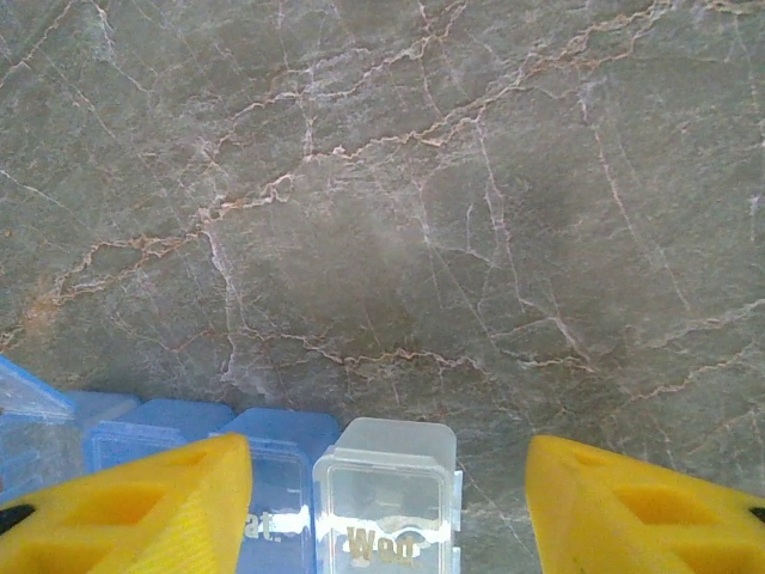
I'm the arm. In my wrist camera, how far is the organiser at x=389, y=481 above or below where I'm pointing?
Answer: down: 0.2 cm
